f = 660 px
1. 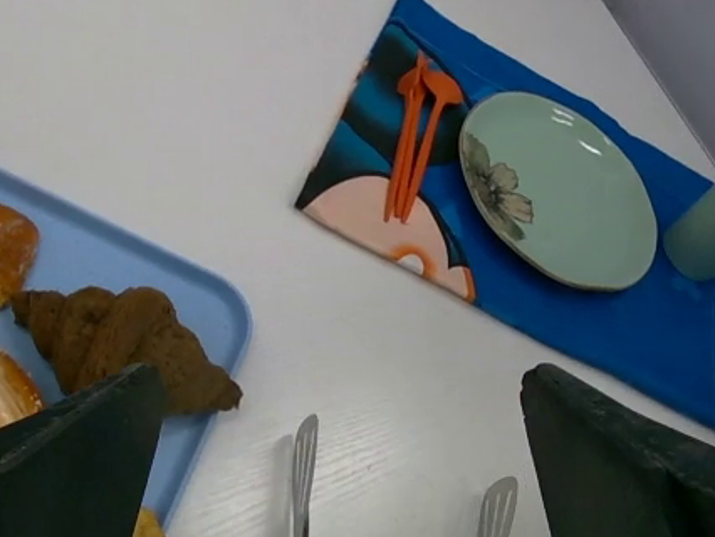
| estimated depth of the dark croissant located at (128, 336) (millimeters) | 314 |
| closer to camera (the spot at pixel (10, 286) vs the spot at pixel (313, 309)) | spot at pixel (10, 286) |
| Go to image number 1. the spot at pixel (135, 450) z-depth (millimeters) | 133 |
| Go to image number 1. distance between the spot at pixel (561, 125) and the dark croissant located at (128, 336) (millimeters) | 446 |
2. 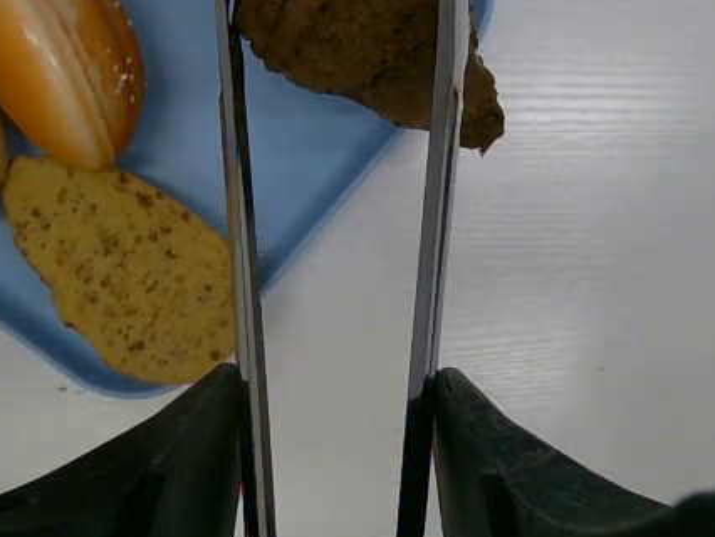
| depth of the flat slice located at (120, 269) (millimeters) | 230 |
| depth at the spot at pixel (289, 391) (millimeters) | 268 |
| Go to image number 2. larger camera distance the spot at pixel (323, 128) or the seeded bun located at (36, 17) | spot at pixel (323, 128) |
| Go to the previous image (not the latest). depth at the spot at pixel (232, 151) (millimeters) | 462 |
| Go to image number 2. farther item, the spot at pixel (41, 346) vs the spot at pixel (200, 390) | spot at pixel (41, 346) |
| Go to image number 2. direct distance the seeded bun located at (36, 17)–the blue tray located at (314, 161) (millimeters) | 102 |
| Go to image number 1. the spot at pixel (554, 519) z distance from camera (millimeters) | 125 |
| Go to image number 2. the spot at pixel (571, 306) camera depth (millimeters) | 275 |
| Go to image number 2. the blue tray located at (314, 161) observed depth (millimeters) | 252 |
